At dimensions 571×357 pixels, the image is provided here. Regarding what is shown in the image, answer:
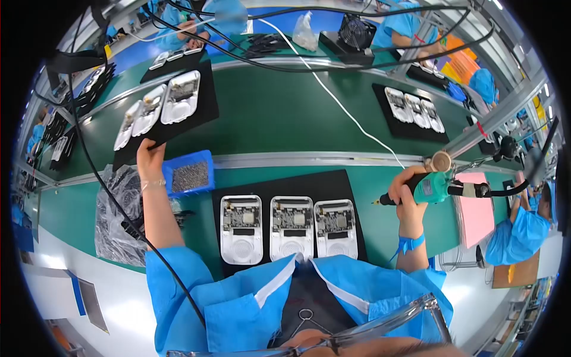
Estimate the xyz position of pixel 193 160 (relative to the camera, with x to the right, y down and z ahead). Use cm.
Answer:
(-25.6, -7.7, 43.2)

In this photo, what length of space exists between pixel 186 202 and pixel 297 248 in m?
0.302

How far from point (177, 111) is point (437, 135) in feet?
2.879

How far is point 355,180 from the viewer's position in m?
0.463

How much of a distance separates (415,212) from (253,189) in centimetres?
34.1

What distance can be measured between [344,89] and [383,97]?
0.150 meters

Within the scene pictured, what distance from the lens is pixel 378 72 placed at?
0.610 meters

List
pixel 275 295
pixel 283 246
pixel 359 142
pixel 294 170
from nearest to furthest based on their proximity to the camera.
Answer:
pixel 275 295, pixel 283 246, pixel 294 170, pixel 359 142

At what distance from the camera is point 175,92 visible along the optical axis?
345mm

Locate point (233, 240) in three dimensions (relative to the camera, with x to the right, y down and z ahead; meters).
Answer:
(-0.129, 0.116, 0.390)

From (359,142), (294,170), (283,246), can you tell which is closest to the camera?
(283,246)

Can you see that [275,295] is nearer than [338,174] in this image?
Yes

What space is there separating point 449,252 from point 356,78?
1.590 meters

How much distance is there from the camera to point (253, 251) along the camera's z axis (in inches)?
15.10

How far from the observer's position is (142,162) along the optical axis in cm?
29.9

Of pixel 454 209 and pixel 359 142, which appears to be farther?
pixel 359 142

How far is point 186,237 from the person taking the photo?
1.290 ft

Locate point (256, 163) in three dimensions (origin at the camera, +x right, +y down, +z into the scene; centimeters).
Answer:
(-8.7, -6.7, 46.3)

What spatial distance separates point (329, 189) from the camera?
434 millimetres

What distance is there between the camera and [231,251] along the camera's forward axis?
38.0 cm

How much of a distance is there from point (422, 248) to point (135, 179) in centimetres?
72.0

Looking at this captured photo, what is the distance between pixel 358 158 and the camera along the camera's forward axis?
19.46 inches
